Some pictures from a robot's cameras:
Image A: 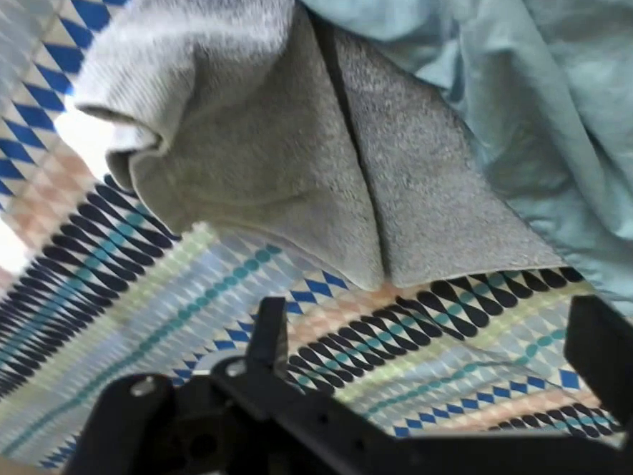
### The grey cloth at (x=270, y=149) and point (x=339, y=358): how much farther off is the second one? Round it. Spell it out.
Twenty-five centimetres.

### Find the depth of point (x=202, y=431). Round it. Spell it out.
Eleven centimetres.

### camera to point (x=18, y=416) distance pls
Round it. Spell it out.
Eighty-nine centimetres.

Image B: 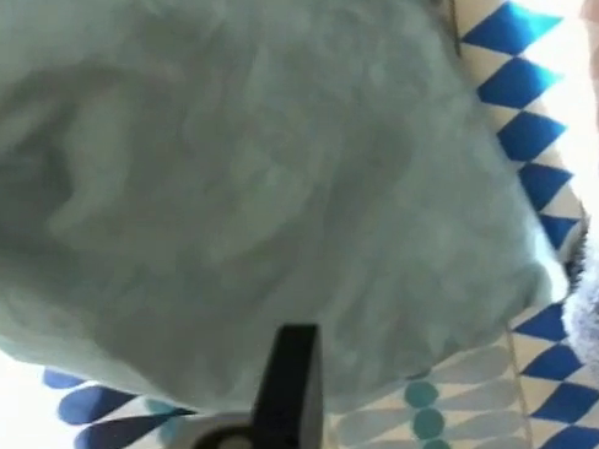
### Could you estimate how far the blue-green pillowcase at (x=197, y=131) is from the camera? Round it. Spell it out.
Thirty-five centimetres.

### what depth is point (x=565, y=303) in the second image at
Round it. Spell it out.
Forty-one centimetres.

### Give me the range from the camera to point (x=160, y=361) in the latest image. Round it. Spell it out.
Thirty-eight centimetres.

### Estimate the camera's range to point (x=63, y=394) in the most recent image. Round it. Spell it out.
Forty-two centimetres.

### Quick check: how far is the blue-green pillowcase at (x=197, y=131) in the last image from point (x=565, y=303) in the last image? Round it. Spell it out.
Nineteen centimetres.

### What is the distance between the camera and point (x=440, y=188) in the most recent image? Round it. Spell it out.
Thirty-seven centimetres.

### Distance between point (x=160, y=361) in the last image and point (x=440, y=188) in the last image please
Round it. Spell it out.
Fourteen centimetres.

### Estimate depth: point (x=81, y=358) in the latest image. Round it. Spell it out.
Thirty-seven centimetres.

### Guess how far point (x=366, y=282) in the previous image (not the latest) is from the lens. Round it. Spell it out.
Fifty centimetres.

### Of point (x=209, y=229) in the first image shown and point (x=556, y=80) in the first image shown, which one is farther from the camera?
Point (x=209, y=229) in the first image shown.

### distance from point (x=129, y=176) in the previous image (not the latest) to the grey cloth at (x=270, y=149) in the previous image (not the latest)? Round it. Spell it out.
Ten centimetres.

